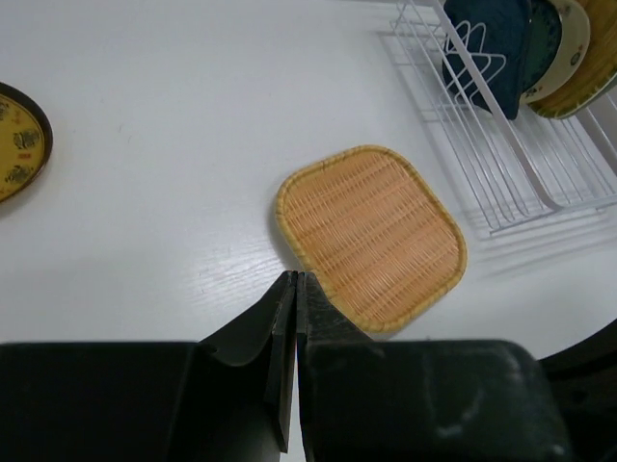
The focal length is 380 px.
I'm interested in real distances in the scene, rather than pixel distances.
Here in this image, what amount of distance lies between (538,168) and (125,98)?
0.584 m

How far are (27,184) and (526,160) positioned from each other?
499 mm

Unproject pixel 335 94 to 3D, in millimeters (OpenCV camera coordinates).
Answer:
(32, -192, 509)

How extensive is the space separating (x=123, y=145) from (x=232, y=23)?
0.807 feet

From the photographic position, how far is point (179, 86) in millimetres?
437

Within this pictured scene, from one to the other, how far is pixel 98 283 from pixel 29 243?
68 mm

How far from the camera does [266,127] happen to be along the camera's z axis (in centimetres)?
45.0

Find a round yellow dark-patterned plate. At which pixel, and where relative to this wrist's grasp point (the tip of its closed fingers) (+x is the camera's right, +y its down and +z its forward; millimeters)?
(14, 140), offset (-273, -107, 201)

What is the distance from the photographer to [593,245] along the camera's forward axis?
54.9 centimetres

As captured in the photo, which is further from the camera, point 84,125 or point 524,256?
point 524,256

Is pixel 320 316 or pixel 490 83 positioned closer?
pixel 320 316

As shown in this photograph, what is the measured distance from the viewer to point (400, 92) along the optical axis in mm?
554

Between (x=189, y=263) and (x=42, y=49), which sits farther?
(x=42, y=49)

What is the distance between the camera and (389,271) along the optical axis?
408mm

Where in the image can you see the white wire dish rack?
[501,184]

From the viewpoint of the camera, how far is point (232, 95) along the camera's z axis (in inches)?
17.90

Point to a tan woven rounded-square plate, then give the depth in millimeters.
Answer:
[371,236], 420 millimeters

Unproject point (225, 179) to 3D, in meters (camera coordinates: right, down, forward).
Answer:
(-0.092, -0.061, 0.404)

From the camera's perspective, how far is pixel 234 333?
0.085 m

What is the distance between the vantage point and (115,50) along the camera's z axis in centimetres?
43.0
